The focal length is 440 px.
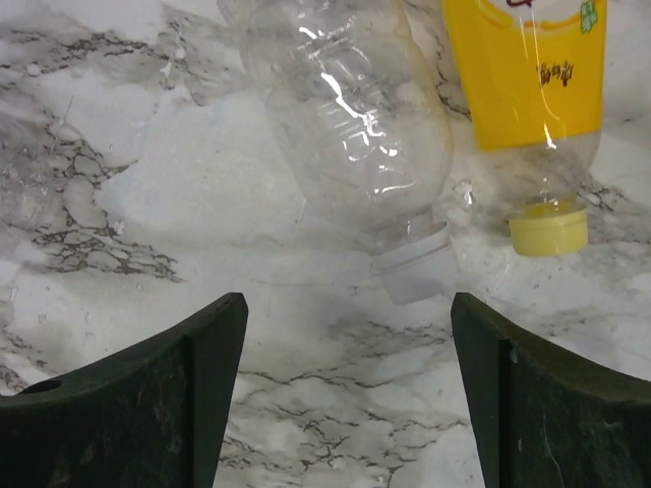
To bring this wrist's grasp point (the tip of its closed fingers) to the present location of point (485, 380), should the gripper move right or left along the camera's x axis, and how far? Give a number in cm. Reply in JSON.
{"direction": "right", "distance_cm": 3.2}

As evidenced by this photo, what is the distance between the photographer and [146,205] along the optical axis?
21.1 centimetres

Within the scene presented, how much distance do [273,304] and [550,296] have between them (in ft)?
0.430

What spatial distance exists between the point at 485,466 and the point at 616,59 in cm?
18.9

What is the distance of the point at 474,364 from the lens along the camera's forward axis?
0.381 ft

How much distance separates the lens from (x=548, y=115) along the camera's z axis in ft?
0.490

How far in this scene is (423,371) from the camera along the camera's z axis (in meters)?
0.206

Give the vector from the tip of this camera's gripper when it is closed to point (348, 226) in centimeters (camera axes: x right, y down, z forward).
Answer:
(0.4, -2.8, 5.5)

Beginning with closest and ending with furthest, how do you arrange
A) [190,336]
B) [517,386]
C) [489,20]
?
[517,386] → [190,336] → [489,20]

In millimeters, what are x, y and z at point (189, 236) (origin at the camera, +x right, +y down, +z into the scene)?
(-62, -3, 210)

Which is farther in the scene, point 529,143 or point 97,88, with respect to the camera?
point 97,88

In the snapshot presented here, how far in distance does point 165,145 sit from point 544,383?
18.9cm

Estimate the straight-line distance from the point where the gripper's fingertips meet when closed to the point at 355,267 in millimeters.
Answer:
57

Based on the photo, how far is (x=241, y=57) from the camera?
204mm

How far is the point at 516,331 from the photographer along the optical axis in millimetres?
101

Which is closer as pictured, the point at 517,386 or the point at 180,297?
the point at 517,386

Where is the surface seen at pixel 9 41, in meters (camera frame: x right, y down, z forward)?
(-0.141, -0.091, 0.211)

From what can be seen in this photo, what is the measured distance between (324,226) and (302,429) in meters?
0.098

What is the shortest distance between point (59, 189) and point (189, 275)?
2.80 inches

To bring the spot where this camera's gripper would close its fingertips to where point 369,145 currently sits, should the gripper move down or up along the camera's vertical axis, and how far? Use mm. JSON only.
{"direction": "up", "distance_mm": 64}

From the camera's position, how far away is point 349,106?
20.1 cm

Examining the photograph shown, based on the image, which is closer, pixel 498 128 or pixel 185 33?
pixel 498 128

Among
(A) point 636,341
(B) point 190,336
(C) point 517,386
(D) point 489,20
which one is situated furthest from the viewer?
(A) point 636,341

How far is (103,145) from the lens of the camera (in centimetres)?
21.1

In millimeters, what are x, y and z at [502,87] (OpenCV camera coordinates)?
(64, -56, 153)

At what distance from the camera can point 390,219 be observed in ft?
0.666
